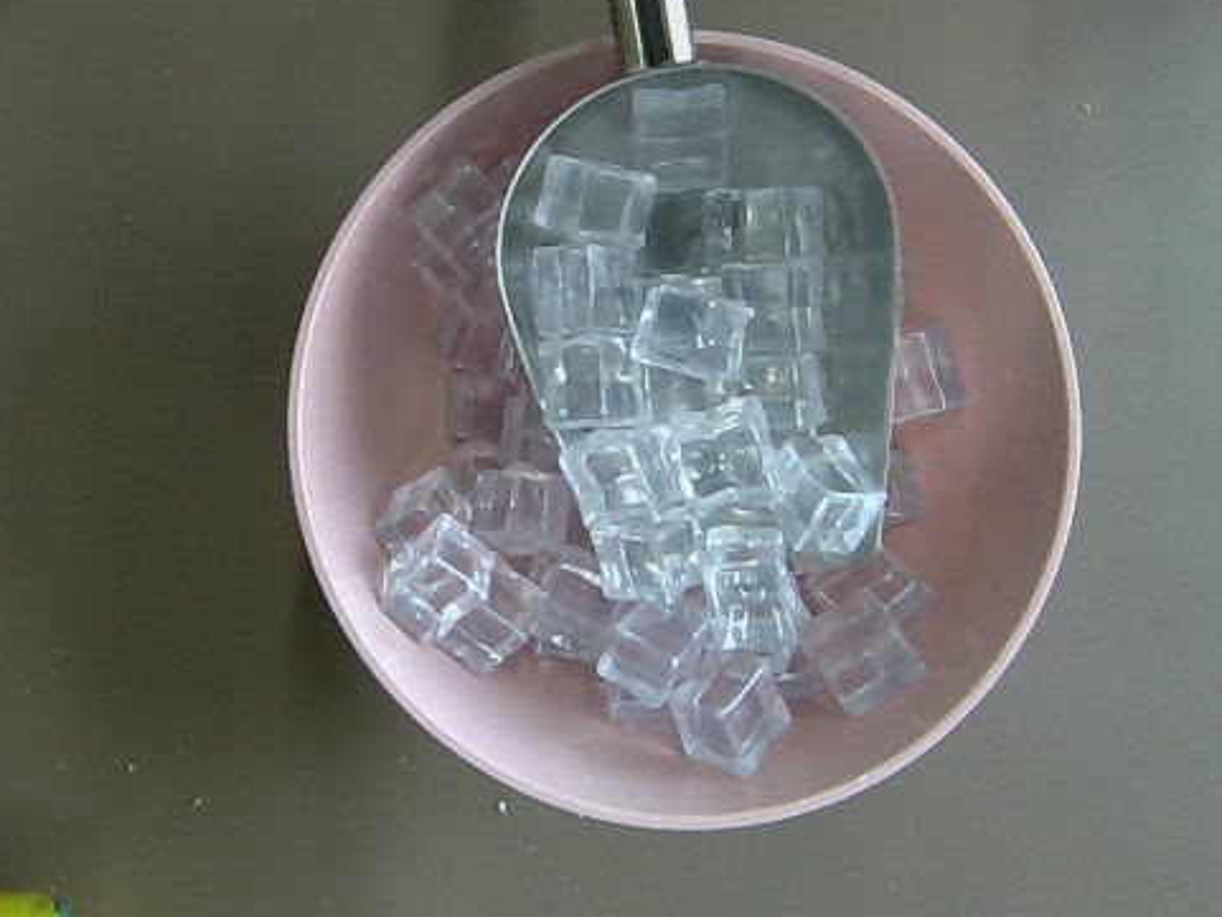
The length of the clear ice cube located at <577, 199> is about 29 millimeters.
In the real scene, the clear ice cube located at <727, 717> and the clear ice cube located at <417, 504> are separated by 100 millimeters, point to point.
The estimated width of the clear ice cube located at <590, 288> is 28 millimeters.
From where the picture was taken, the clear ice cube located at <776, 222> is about 303 millimeters away.
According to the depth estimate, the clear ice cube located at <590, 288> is 307 millimeters from the camera.
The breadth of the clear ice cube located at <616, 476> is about 27 millimeters.
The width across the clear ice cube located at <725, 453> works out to 23 millimeters.
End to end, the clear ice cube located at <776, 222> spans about 30 millimeters.
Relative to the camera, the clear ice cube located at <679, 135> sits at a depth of 301 millimeters.
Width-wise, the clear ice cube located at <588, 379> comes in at 26 millimeters.
